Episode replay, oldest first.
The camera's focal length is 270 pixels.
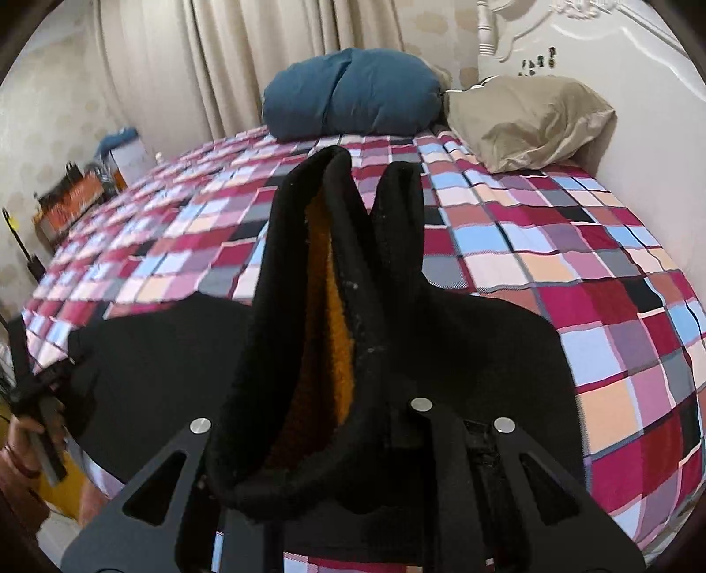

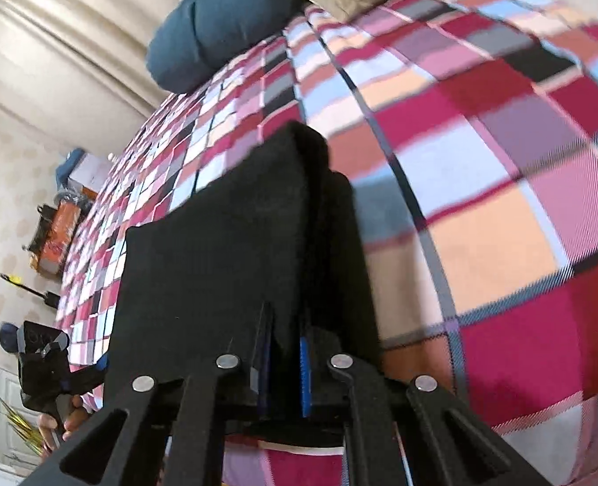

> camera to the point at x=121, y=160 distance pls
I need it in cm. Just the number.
111.3
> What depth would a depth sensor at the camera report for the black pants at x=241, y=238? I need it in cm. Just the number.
19.9
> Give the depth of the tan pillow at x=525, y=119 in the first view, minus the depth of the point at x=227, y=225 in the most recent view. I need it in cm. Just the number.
18.1
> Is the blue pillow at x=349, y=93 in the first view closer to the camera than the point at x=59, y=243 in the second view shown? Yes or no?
Yes
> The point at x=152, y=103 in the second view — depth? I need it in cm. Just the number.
123.4
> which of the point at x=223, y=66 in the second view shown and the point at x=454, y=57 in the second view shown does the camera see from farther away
point at x=223, y=66 in the second view shown
